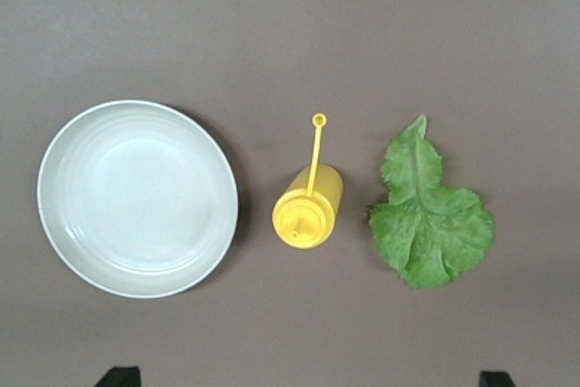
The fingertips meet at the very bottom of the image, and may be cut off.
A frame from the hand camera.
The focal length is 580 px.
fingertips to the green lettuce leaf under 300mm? nope
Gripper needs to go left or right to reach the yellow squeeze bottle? left
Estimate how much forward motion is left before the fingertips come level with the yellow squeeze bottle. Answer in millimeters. 269mm
